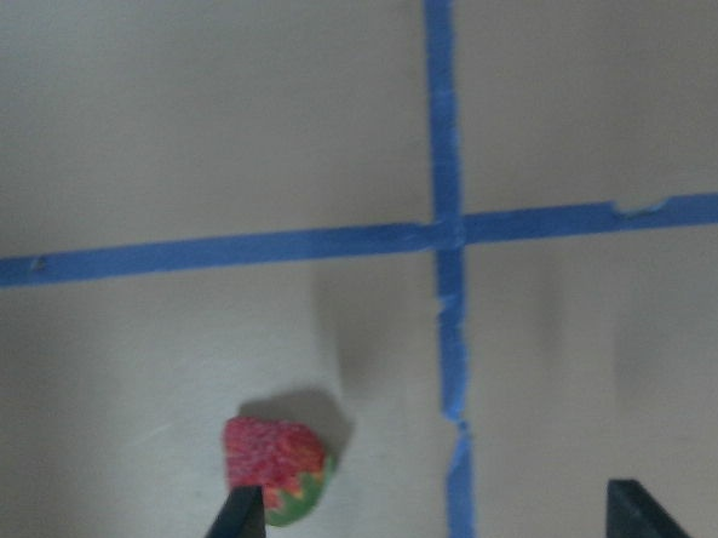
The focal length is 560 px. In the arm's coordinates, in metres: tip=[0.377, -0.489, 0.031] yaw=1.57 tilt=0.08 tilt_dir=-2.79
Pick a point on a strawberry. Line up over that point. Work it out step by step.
Strawberry: pixel (279, 454)
Going straight down, the gripper lands at: (428, 458)
Gap right in the picture ≈ -0.045 m
Gap up in the picture ≈ 0.010 m
Picture right, in the arm's axes = (cos(yaw), sin(yaw)) = (cos(1.57), sin(1.57)) = (0.001, 1.000)
Picture up, in the arm's axes = (-sin(yaw), cos(yaw)) = (-1.000, 0.001)
Move = gap right × picture right + gap up × picture up = -0.045 × (0.001, 1.000) + 0.010 × (-1.000, 0.001) = (-0.010, -0.045) m
Target = tip + move = (0.377, -0.489) + (-0.010, -0.045) = (0.367, -0.534) m
Length of the move = √((-0.010)² + (-0.045)²) = 0.046 m
Lined up already (within 0.02 m)? 0.046 ≥ 0.02, so no
